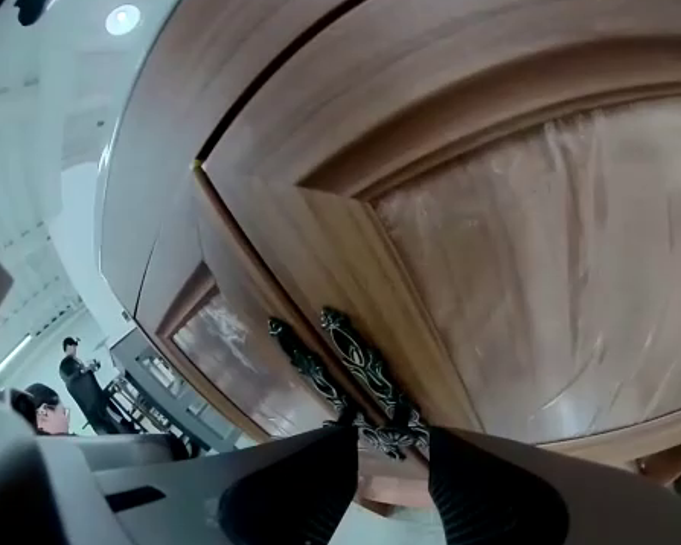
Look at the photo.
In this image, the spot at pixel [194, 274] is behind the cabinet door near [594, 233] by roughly 87 millimeters.
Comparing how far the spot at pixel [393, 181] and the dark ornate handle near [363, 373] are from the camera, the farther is the dark ornate handle near [363, 373].
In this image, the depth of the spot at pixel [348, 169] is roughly 71 millimeters.
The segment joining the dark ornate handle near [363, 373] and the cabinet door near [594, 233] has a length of 112 millimeters.
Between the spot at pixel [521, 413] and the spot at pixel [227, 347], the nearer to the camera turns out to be the spot at pixel [521, 413].
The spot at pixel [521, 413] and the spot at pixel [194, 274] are 206 millimeters apart.
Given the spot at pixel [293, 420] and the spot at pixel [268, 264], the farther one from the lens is the spot at pixel [293, 420].
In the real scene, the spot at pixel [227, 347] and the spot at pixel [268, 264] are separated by 106 millimeters, point to point.
